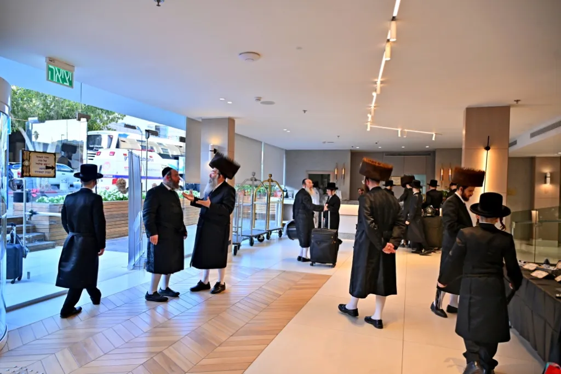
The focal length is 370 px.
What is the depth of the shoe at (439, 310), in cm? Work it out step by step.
Edges: (430, 305), (447, 317)
Physical size parallel to the image plane ≈ 26.3 cm
Apparent size = √((447 - 430)² + (317 - 305)²) = 21 px
Distance = focal length · physical size / apparent size = 370 · 26.3 / 21 = 463.4 cm
